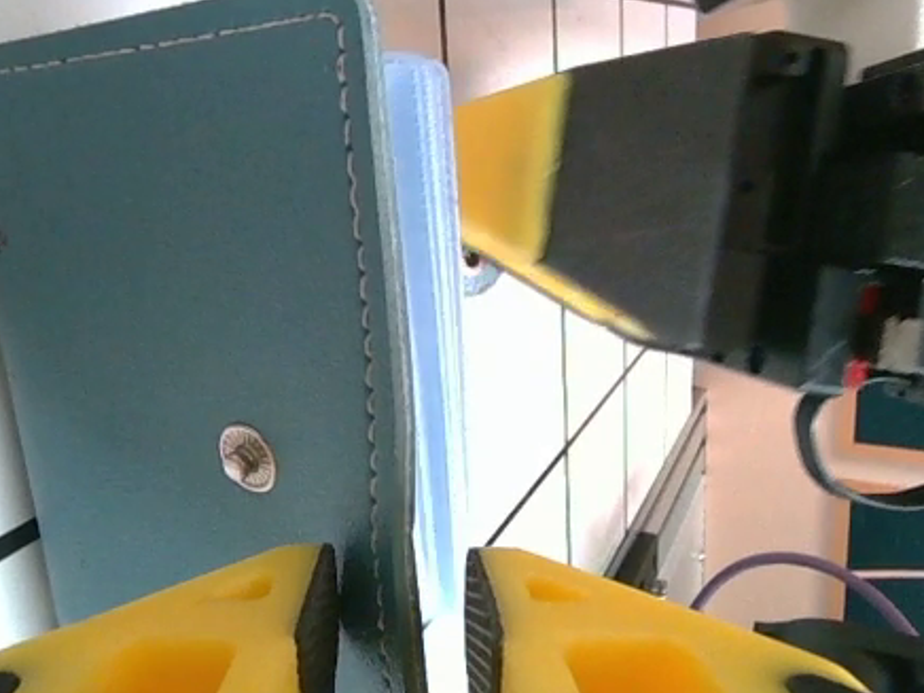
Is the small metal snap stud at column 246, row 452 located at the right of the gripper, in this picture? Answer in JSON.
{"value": false}

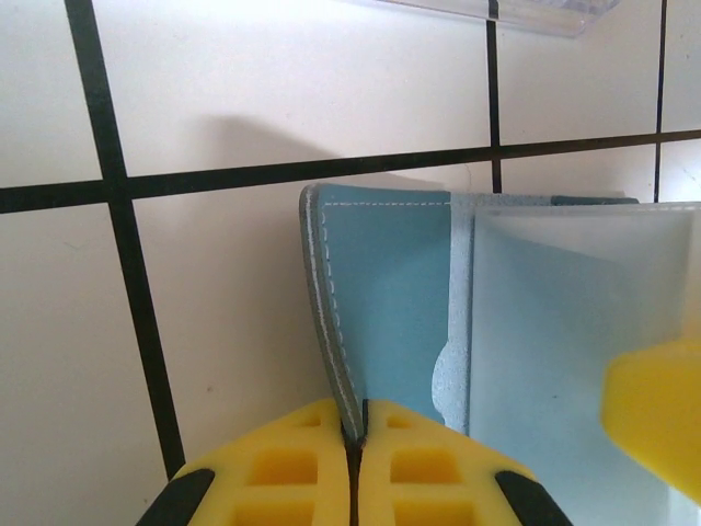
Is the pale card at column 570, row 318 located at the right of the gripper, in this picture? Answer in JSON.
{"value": true}

